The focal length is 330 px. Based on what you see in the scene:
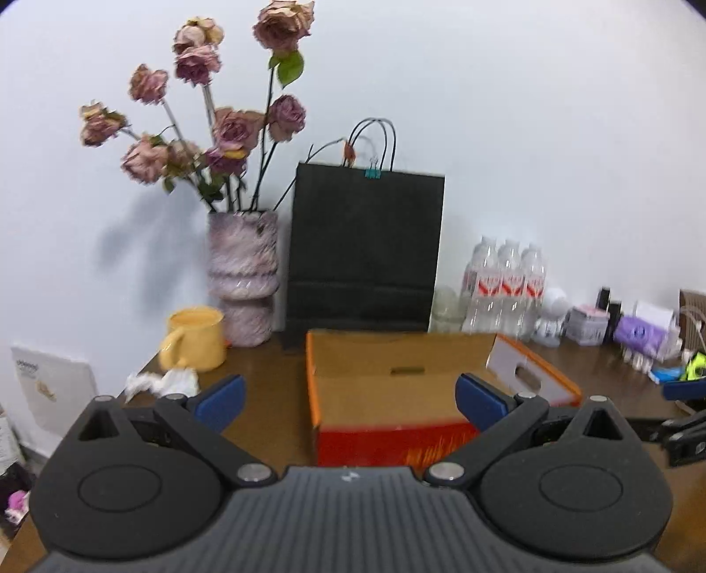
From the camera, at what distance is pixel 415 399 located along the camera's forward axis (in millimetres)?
452

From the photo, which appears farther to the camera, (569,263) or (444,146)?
(569,263)

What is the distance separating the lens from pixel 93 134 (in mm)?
347

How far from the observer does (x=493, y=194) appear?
0.646 metres

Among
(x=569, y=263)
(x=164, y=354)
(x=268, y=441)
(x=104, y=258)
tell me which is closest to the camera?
(x=268, y=441)

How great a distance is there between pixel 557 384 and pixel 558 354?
0.310 metres

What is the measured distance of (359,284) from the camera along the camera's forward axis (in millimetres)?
560

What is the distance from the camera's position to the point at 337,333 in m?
0.486

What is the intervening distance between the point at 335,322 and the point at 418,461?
1.029 feet

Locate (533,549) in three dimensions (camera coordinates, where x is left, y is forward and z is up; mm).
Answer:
(-29, 35, -41)

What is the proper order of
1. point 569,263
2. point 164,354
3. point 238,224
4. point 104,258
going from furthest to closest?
point 569,263
point 104,258
point 238,224
point 164,354

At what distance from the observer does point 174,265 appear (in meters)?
0.634

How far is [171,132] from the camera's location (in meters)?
0.552

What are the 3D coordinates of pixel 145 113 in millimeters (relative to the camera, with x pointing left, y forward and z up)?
(450, 535, 398)

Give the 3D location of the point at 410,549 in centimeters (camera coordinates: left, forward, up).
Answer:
(-0.9, 3.9, -3.9)

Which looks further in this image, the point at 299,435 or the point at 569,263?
the point at 569,263

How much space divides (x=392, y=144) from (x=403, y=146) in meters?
0.022

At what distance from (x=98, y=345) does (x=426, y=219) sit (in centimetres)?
83.3

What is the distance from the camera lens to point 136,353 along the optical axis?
2.220ft

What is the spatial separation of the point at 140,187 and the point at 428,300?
645 millimetres

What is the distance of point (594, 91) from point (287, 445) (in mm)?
1053

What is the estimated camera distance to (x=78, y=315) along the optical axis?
0.637 meters

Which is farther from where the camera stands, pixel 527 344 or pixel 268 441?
pixel 527 344
